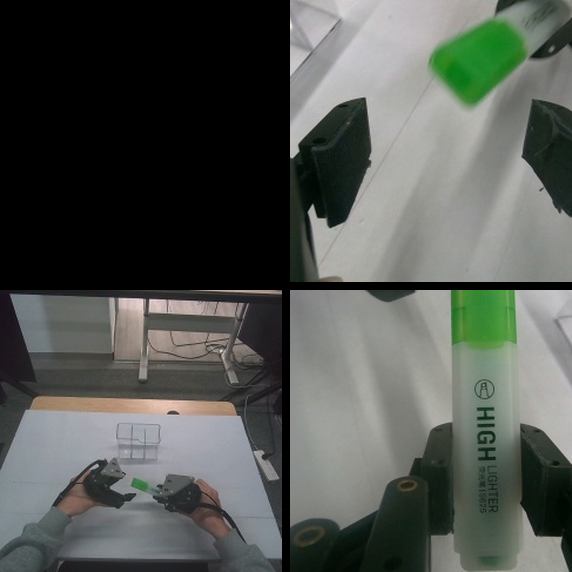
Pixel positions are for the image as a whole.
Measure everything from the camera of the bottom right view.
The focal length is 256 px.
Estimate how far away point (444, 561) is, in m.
0.131
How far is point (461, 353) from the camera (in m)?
0.076
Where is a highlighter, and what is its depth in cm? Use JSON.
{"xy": [486, 449], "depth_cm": 7.8}
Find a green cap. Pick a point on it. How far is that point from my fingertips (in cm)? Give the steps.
Where the fingertips would meet: pixel (482, 445), depth ≈ 11.2 cm
Green cap: pixel (481, 316), depth ≈ 7.6 cm
Forward = object depth − fingertip depth = 7.6 − 11.2 = -3.6 cm
Right of the fingertips ≈ -0.3 cm
Down from the fingertips ≈ -4.1 cm
Total distance = √(forward² + right² + down²) = √((-3.6)² + (-0.3)² + (-4.1)²) = 5.5 cm
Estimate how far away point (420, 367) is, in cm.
17.6
